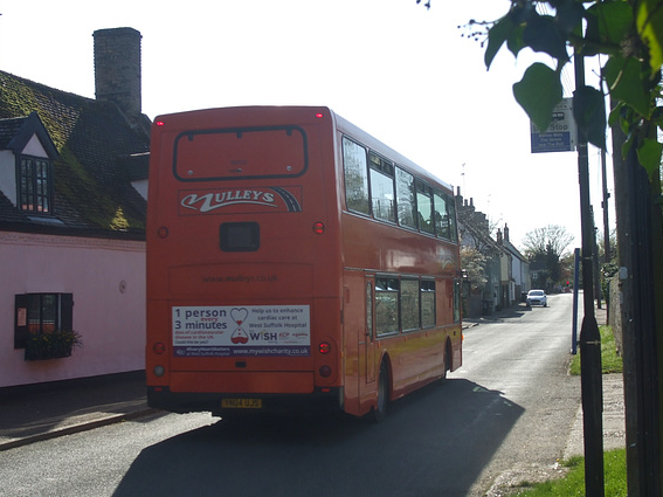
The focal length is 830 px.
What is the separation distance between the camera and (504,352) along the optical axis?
2892 cm

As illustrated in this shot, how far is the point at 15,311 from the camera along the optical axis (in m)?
17.5

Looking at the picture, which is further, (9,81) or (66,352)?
(9,81)

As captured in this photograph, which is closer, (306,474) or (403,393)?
(306,474)

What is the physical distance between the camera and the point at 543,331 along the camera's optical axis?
140ft

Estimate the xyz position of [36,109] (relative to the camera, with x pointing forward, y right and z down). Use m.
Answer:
(22.86, -8.05, -3.80)

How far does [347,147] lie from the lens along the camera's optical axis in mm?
11444

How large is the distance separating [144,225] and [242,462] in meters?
13.4

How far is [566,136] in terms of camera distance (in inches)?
254

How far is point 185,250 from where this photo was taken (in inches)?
436

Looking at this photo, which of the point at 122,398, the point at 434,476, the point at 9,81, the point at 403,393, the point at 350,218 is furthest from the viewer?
the point at 9,81

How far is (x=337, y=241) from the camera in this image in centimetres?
1062

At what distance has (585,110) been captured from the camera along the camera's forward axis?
221cm

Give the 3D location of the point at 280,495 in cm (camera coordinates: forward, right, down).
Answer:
(813, -50, 240)

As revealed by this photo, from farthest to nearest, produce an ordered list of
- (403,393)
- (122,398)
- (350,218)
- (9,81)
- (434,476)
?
(9,81) > (122,398) > (403,393) > (350,218) > (434,476)

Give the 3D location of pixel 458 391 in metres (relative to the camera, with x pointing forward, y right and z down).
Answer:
(17.40, 2.66, 2.98)

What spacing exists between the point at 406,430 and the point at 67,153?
14.2 metres

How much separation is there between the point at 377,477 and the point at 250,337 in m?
2.75

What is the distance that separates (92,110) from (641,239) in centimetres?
2258

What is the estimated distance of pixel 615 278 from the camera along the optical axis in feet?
78.8

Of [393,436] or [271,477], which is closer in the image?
[271,477]

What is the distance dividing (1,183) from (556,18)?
17.5 metres

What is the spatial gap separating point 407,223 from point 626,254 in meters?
8.43
